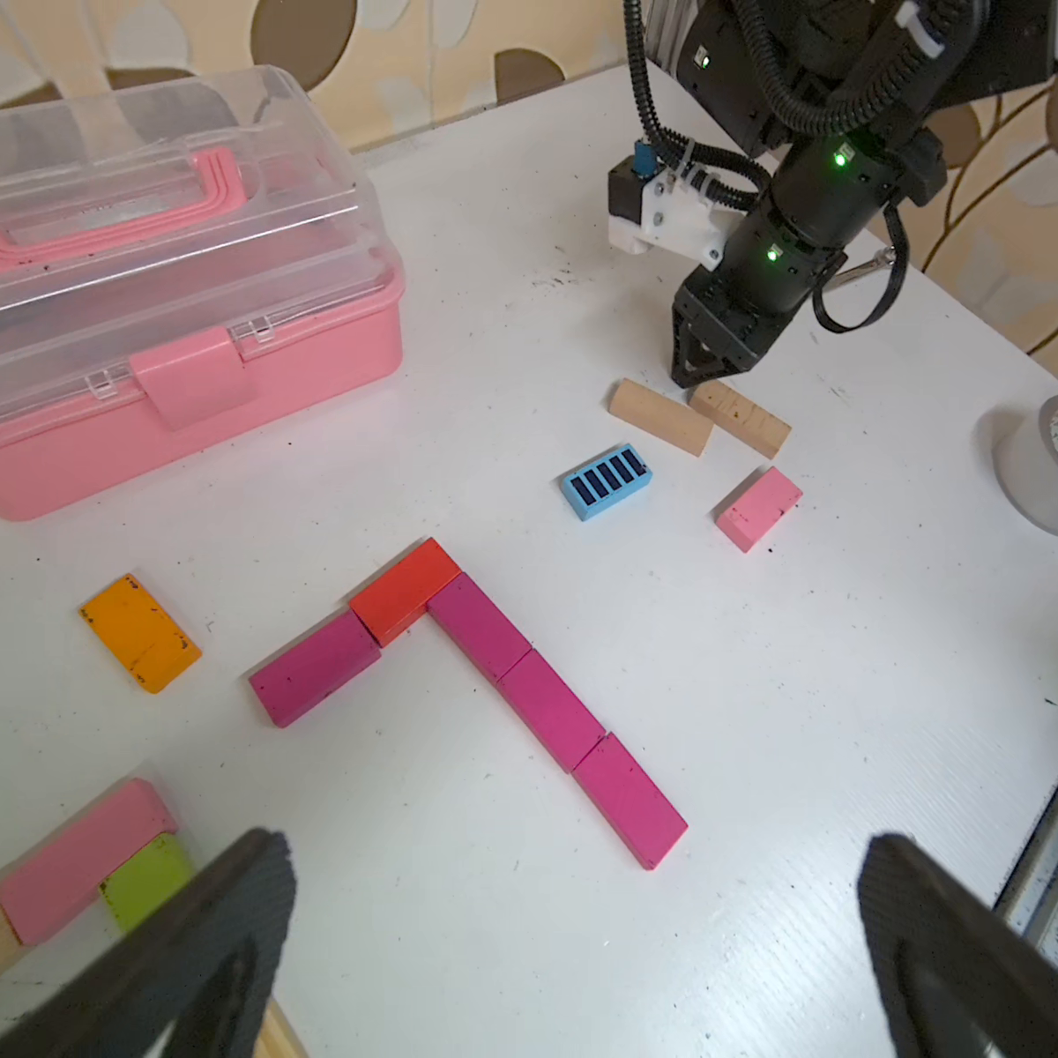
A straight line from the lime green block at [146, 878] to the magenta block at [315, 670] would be 10.3 centimeters long.
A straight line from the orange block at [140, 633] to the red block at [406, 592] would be 13.2 centimeters long.
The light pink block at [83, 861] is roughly 3.0 centimeters across.
